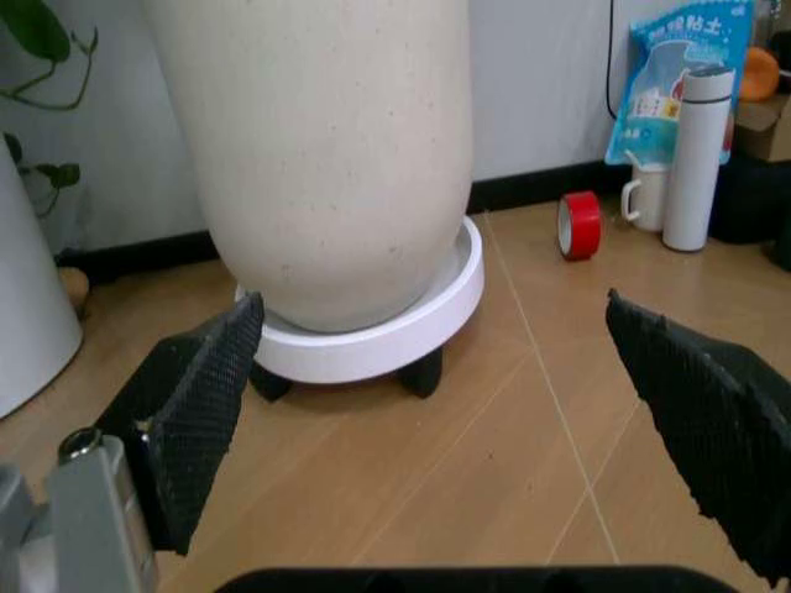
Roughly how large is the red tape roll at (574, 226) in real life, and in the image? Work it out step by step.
Physical size ≈ 7.4 cm
Edge pixels: (558, 226), (600, 226)
Size in pixels = 600 - 558 = 42 px
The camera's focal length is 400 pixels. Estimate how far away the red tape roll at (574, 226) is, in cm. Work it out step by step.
Distance from the camera = focal length × physical size / size in pixels = 400 × 7.4 / 42 = 70.5 cm
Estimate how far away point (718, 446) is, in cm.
8.5
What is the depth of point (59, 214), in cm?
99.8
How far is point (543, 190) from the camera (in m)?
0.956
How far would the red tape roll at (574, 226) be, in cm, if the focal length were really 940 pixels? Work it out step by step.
Distance from the camera = focal length × physical size / size in pixels = 940 × 7.4 / 42 = 165.6 cm
